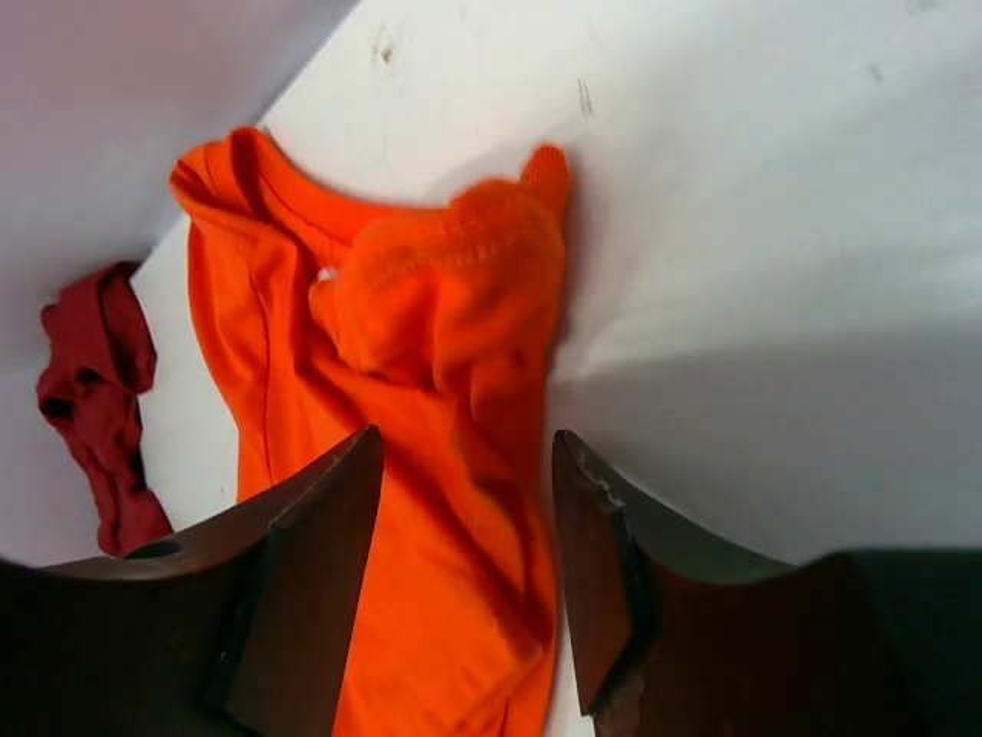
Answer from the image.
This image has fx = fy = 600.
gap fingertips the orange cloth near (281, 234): 13.4 cm
